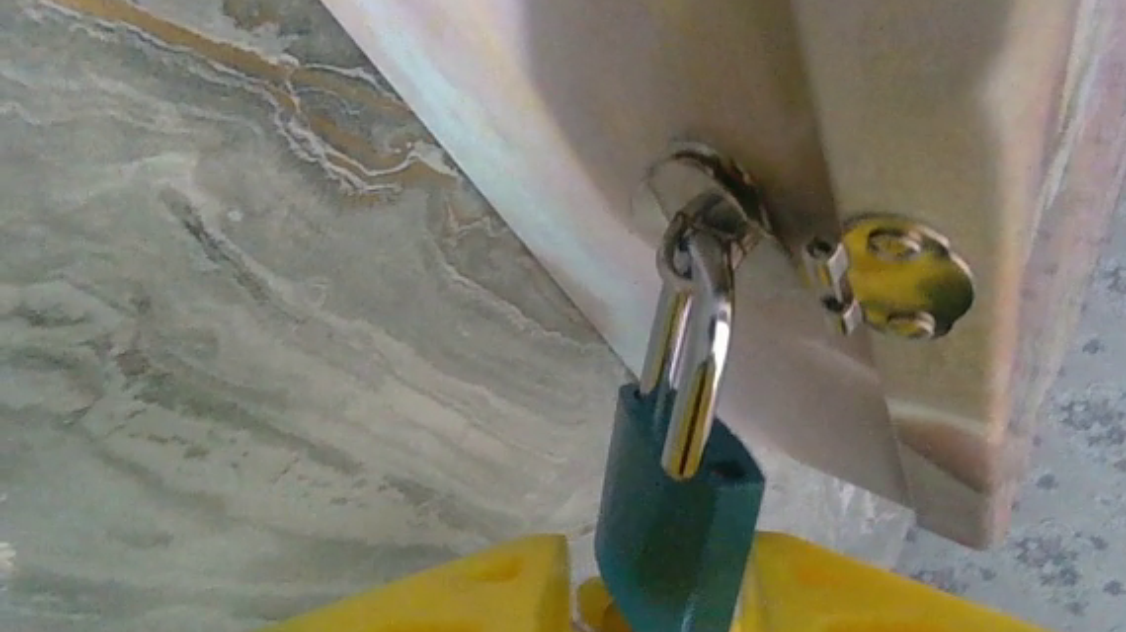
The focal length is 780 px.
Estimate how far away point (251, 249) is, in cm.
10.1
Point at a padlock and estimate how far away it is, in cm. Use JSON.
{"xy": [682, 492], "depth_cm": 8.4}
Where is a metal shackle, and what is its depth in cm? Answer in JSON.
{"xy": [692, 332], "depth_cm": 7.8}
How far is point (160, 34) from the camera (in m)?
0.085
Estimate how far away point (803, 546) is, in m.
0.084
